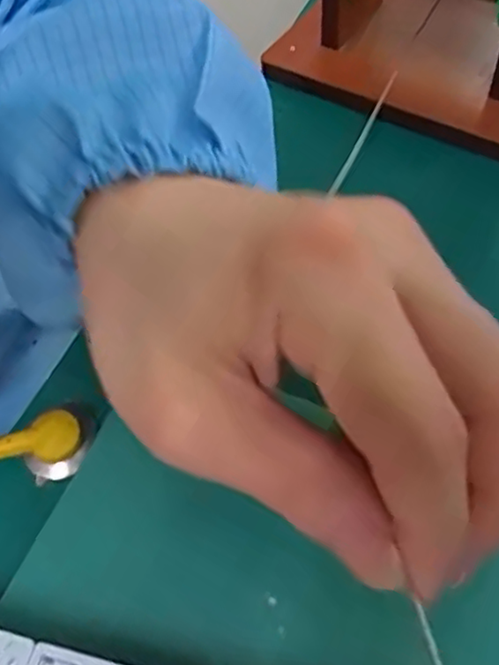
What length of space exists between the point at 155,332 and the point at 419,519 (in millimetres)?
65

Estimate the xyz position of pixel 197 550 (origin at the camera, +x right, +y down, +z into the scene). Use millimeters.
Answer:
(-15, 61, 189)

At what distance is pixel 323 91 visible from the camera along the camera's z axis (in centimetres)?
29.6

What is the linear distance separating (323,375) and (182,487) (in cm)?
8.4

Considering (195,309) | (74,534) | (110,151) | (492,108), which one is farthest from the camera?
(492,108)

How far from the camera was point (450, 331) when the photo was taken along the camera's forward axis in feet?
0.428

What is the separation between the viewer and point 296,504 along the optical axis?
0.475ft

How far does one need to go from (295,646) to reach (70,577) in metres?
0.067

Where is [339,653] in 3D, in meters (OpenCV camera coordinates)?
(0.024, 0.083, 0.175)

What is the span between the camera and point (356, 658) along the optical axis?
0.173 meters

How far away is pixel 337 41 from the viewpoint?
0.301m

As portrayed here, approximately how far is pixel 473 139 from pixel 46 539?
0.223 meters

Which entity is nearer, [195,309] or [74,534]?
[195,309]

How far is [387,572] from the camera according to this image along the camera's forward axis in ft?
0.453

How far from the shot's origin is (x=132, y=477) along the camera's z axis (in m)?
0.197

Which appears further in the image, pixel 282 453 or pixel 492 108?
pixel 492 108

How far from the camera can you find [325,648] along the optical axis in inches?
6.91

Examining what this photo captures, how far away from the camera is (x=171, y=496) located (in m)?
0.193

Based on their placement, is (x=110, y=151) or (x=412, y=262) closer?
(x=412, y=262)

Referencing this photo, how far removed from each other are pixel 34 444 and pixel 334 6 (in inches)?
9.10

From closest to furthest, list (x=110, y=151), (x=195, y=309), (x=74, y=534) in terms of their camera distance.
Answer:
(x=195, y=309) < (x=110, y=151) < (x=74, y=534)

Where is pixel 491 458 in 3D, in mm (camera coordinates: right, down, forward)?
(51, 26, 137)

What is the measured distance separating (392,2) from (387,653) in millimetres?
303
